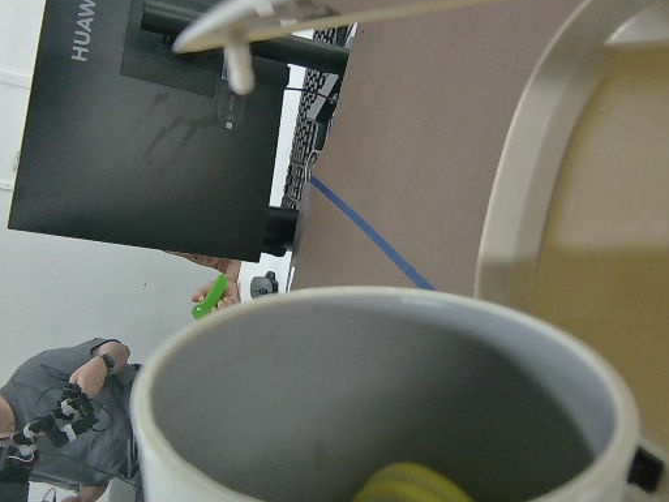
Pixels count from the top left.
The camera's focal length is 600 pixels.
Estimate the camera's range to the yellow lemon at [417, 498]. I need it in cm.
Seen from the camera, the yellow lemon at [417, 498] lies at a depth of 13.1 cm.
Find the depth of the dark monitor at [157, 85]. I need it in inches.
In this image, the depth of the dark monitor at [157, 85] is roughly 29.9 in.
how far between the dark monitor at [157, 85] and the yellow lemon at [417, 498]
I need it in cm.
As the crow flies, the dark monitor at [157, 85] to the yellow lemon at [417, 498] is 72.3 cm.
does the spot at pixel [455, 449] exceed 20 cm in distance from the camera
No
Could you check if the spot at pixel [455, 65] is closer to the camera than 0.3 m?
No
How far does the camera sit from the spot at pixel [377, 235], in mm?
The z-distance from the camera to the spot at pixel [377, 235] is 571 mm.
